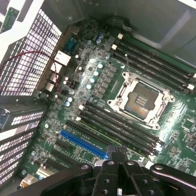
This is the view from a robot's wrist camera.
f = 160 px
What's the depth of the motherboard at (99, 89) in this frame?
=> It's about 28 cm away.
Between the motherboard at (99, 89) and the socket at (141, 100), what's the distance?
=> 8 cm or so.
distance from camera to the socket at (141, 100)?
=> 28 cm or so.
